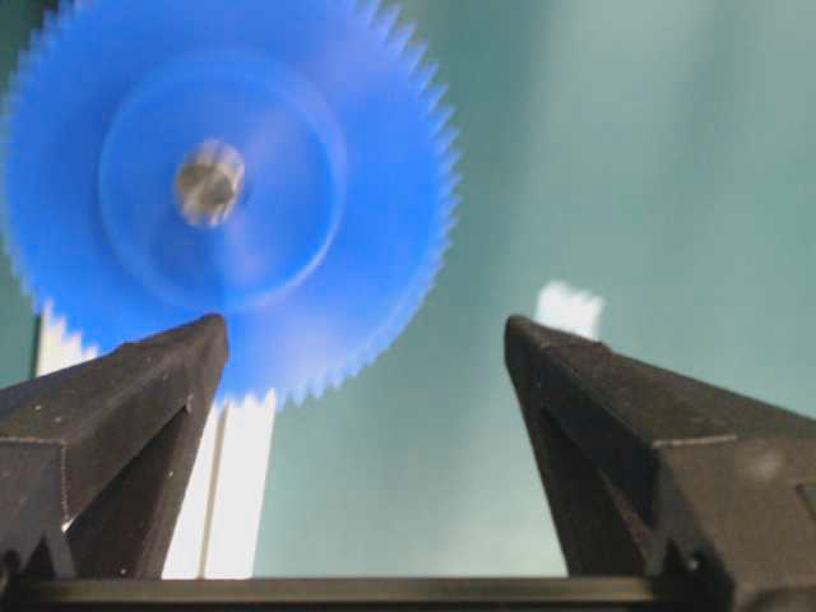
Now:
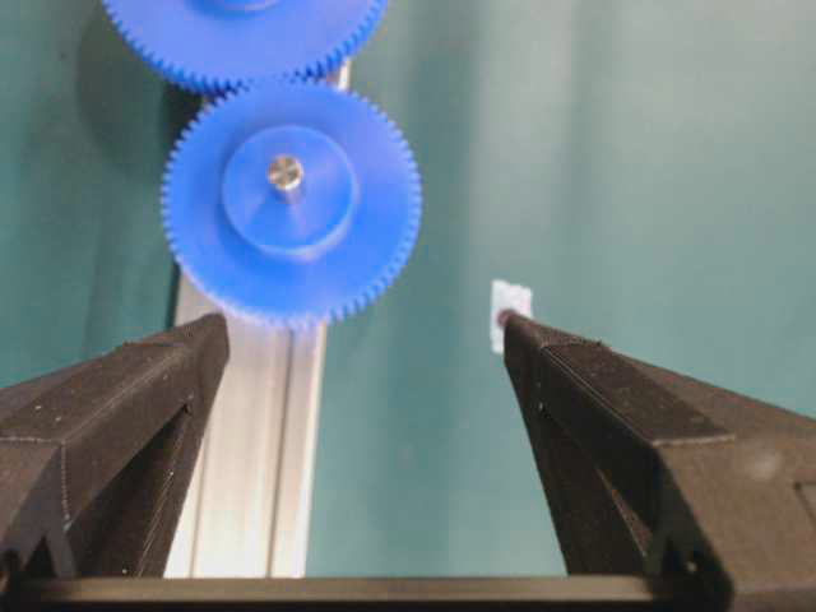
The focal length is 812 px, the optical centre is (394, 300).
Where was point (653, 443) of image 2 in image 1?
on the gripper
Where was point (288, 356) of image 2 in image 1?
hidden
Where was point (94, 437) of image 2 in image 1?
on the gripper
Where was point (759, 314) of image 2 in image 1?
out of view
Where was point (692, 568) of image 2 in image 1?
on the gripper
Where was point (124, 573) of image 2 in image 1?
on the gripper
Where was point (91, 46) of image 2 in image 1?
out of view
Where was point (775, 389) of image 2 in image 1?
out of view
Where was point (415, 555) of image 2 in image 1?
out of view
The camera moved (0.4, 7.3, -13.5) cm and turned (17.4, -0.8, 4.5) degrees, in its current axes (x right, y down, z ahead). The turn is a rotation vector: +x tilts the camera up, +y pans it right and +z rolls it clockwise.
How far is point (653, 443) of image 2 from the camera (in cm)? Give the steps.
Same point in image 1: it moves with the camera, so can't triangulate
Depth by eye ≈ 9.9 cm
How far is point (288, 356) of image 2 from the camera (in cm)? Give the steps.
Same point in image 1: hidden, so can't triangulate
Depth by eye ≈ 34.8 cm
